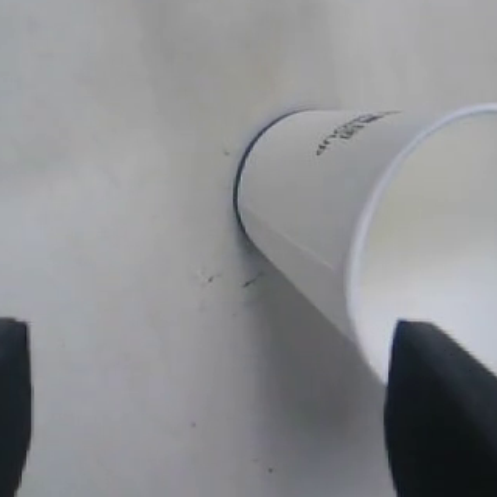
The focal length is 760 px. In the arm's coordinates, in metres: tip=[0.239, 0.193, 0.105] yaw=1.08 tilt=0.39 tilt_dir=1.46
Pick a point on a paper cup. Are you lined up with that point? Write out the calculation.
Paper cup: at (407, 241)
Going straight down, the gripper lands at: (70, 196)
Gap right in the image ≈ 0.109 m
Gap up in the image ≈ -0.019 m
Image right, in the arm's axes = (cos(yaw), sin(yaw)) = (cos(1.08), sin(1.08)) = (0.471, 0.882)
Image up, in the arm's axes = (-sin(yaw), cos(yaw)) = (-0.882, 0.471)
Move = gap right * image right + gap up * image up = 0.109 * (0.471, 0.882) + (-0.019) * (-0.882, 0.471) = (0.068, 0.087) m
Target = tip + move = (0.239, 0.193) + (0.068, 0.087) = (0.307, 0.280) m
Distance to move = sqrt(0.068^2 + 0.087^2) = 0.110 m
Lined up (within 0.02 m)? 0.110 >= 0.02, so no
